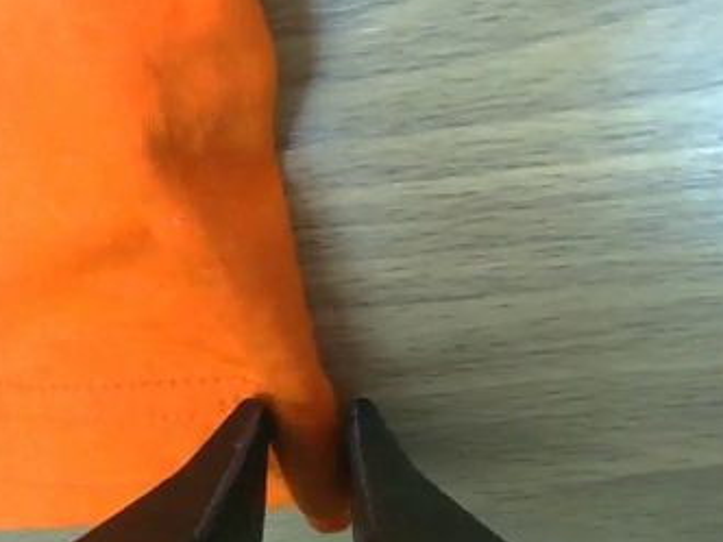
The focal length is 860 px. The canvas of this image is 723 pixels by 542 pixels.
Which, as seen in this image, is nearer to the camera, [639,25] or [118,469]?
[639,25]

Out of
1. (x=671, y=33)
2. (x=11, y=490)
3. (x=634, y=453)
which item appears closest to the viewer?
(x=671, y=33)

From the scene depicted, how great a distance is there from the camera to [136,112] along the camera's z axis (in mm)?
132

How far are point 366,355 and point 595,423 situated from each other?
0.131 feet

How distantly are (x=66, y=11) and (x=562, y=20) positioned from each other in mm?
74

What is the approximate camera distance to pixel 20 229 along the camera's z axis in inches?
5.65

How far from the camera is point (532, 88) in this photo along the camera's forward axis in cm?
12.5

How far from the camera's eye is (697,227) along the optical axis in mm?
128

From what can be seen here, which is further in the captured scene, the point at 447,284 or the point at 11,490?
the point at 11,490

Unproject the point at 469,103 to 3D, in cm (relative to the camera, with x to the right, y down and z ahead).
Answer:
(1.6, -2.5, 12.8)

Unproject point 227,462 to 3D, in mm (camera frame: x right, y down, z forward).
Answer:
(-18, 26, 114)

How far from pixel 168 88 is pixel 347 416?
0.06 m

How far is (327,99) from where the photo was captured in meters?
0.13

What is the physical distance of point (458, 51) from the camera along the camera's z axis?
4.93 inches

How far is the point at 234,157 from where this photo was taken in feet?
0.43

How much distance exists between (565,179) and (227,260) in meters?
0.05

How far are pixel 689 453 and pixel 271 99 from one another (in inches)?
3.50

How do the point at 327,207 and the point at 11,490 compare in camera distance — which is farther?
the point at 11,490

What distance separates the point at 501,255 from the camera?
135 mm

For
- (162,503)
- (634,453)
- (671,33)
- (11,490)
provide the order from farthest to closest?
(11,490) → (634,453) → (671,33) → (162,503)

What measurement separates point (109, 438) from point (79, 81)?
6.6 cm

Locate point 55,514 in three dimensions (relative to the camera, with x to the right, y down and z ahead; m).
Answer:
(-0.063, 0.050, 0.171)

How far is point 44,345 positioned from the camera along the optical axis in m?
0.15
